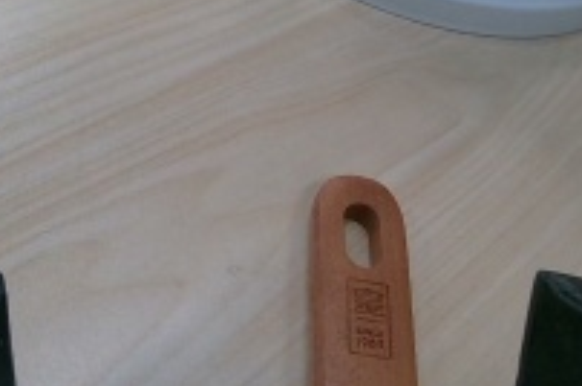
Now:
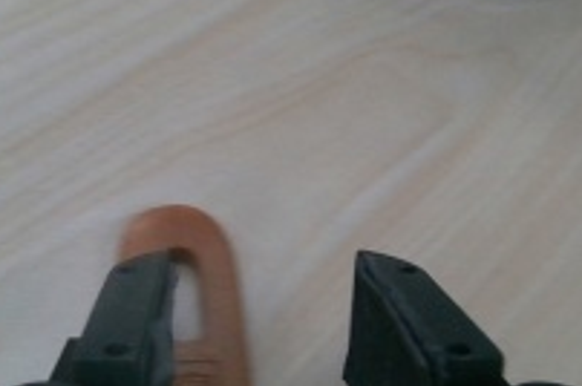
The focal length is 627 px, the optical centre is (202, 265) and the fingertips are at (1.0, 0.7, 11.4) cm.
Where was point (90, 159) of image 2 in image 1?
[175, 127]
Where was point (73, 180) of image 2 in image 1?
[162, 140]
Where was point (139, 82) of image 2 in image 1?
[212, 75]
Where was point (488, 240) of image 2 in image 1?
[494, 211]
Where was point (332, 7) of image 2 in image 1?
[363, 36]
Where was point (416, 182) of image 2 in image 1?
[435, 165]
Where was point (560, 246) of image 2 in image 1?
[551, 221]
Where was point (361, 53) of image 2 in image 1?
[387, 70]
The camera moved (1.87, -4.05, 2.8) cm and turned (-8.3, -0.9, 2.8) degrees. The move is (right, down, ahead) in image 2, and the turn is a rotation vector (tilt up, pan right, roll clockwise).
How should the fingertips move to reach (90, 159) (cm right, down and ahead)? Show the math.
Match in image 1: (175, 127)
Lens distortion: small
Corrected for the turn = (175, 127) rotated by (8.3, 0.9, -2.8) degrees = (175, 29)
Parallax in y = 29 − 159 = -130 px
Pixels from centre = 29 − 265 = -236 px
Depth = (focal length × move down − pixels from centre × move ahead) ÷ parallax = (627 × (-4.05) − (-236) × 2.8) ÷ (-130) = (-2539.35 − (-660.8)) ÷ (-130) = -1878.55 ÷ (-130) = 14.5 cm
Right of the camera = (x − centre x) × depth ÷ focal length = (90 − 202) × 14.5 ÷ 627 = -2.6 cm
Down from the camera = (y − centre y) × depth ÷ focal length = (159 − 265) × 14.5 ÷ 627 = -2.5 cm
From the fingertips = (right, down, depth) − fingertips = (-2.6, -2.5, 14.5) − (1.0, 0.7, 11.4) = (-3.6, -3.2, 3.1) cm
Between the fingers? no
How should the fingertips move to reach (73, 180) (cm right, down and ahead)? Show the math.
Match in image 1: (162, 140)
Lens distortion: small
Corrected for the turn = (162, 140) rotated by (8.3, 0.9, -2.8) degrees = (162, 44)
Parallax in y = 44 − 180 = -136 px
Pixels from centre = 44 − 265 = -221 px
Depth = (focal length × move down − pixels from centre × move ahead) ÷ parallax = (627 × (-4.05) − (-221) × 2.8) ÷ (-136) = (-2539.35 − (-618.8)) ÷ (-136) = -1920.55 ÷ (-136) = 14.1 cm
Right of the camera = (x − centre x) × depth ÷ focal length = (73 − 202) × 14.1 ÷ 627 = -2.9 cm
Down from the camera = (y − centre y) × depth ÷ focal length = (180 − 265) × 14.1 ÷ 627 = -1.9 cm
From the fingertips = (right, down, depth) − fingertips = (-2.9, -1.9, 14.1) − (1.0, 0.7, 11.4) = (-3.9, -2.6, 2.7) cm
Between the fingers? no
